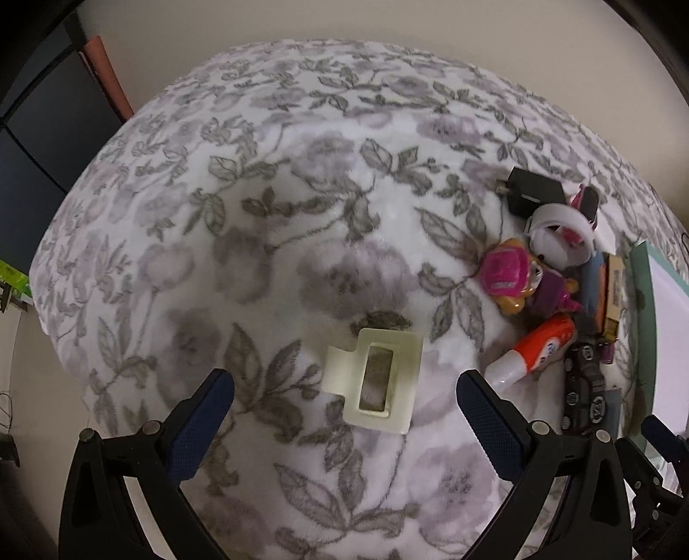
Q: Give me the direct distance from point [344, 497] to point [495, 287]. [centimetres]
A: Roughly 15.4 centimetres.
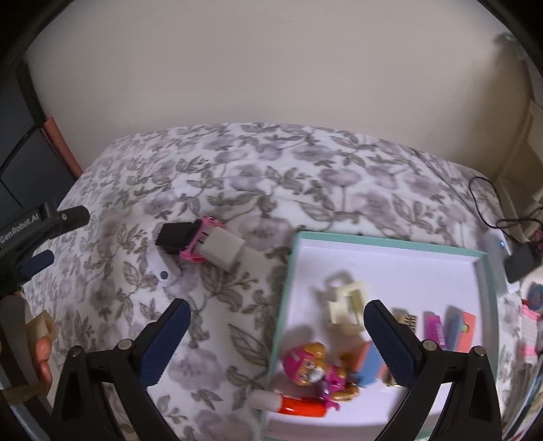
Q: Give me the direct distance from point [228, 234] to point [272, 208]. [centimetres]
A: Roughly 7.9 centimetres.
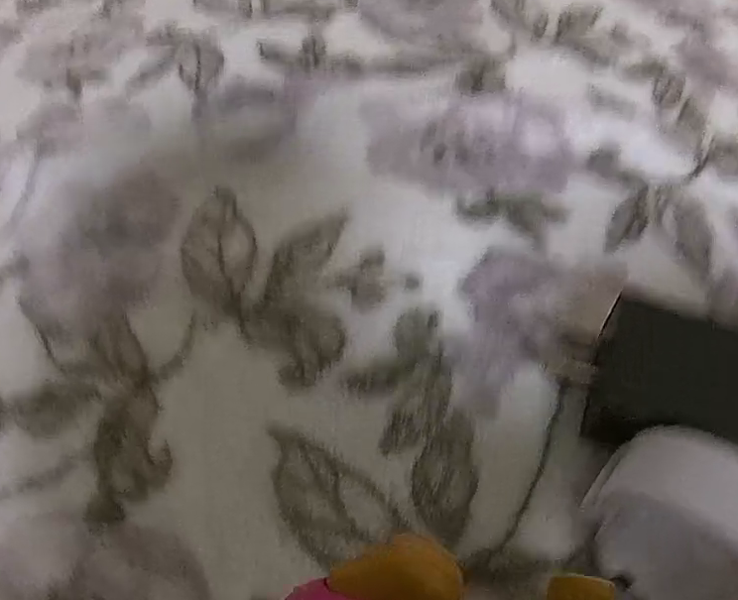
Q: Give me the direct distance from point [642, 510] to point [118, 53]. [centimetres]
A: Roughly 28.5 centimetres.
